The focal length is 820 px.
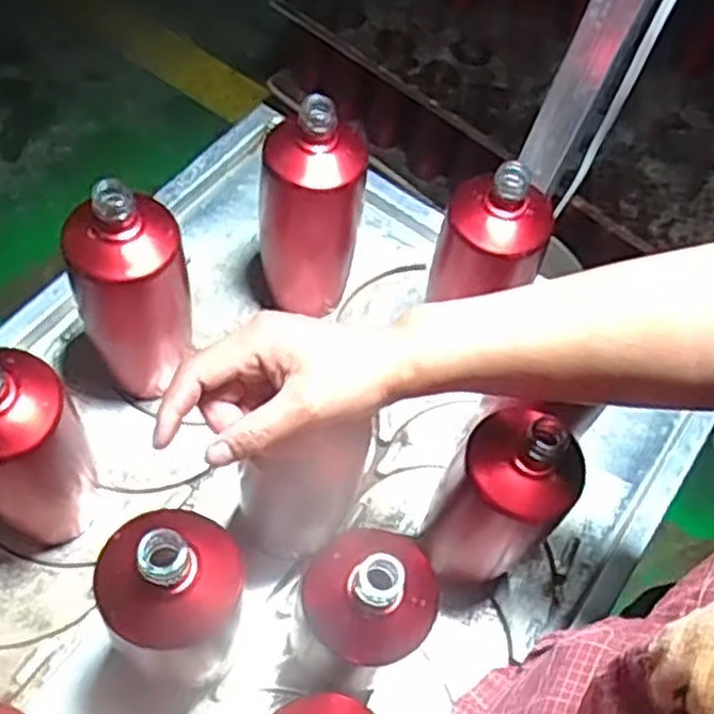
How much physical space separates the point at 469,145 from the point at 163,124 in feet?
2.19

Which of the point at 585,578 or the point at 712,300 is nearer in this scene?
the point at 712,300

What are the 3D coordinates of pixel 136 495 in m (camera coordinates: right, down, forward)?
(-0.176, 0.111, 0.642)

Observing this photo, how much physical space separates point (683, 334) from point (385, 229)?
466 millimetres

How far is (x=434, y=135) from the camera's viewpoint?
1605mm

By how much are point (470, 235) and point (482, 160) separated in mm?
991

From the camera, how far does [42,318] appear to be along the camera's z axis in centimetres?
71.8

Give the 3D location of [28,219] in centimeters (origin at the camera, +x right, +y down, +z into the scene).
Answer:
(-62.2, -25.7, 158.2)

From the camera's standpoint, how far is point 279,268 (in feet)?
2.36

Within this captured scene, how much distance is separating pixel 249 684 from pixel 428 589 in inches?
7.95

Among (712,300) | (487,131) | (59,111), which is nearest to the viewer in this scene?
(712,300)

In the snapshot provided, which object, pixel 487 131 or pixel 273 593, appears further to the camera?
pixel 487 131

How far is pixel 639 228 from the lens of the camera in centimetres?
143.4

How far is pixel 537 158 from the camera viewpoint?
0.73 metres

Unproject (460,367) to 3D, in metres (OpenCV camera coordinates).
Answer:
(0.055, 0.006, 0.436)

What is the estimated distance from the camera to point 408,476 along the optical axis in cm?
67.7

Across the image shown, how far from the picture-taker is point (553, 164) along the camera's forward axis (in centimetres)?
72.3

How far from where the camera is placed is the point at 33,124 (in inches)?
68.61

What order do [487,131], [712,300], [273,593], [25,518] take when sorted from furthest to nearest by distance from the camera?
[487,131] > [273,593] > [25,518] > [712,300]

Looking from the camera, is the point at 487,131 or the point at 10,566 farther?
the point at 487,131

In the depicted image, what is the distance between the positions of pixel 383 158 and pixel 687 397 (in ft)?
4.66

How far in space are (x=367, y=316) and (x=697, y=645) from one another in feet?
1.88

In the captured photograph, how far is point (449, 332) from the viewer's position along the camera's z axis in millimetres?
448
